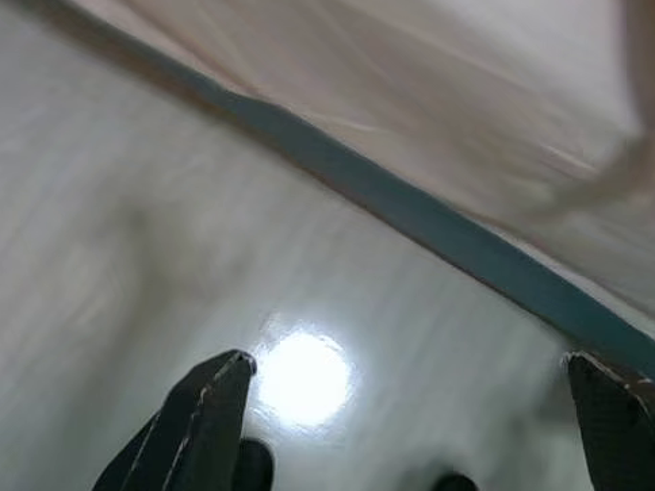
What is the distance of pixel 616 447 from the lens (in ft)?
0.287

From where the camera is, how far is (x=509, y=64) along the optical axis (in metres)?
0.318

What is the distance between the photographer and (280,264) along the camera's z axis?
2.196ft

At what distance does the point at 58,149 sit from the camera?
2.229ft

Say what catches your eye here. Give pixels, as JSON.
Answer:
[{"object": "dark teal bed frame strip", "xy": [380, 194]}]

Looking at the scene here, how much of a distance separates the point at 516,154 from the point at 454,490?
0.449 m

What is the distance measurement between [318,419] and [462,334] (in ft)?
0.678

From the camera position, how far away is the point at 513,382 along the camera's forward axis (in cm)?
67.8

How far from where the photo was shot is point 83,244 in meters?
0.667

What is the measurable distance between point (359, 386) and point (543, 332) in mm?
252

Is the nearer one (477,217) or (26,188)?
(477,217)

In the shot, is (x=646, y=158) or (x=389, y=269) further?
(x=389, y=269)

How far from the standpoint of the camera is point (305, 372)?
0.664 metres

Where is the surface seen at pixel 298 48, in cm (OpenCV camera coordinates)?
(-2.0, -13.9, 39.8)

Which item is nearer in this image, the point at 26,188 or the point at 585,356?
the point at 585,356

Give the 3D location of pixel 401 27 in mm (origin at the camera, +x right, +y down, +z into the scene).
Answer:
(44, -130, 333)

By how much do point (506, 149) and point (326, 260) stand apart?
1.098ft

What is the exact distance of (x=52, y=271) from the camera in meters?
0.669
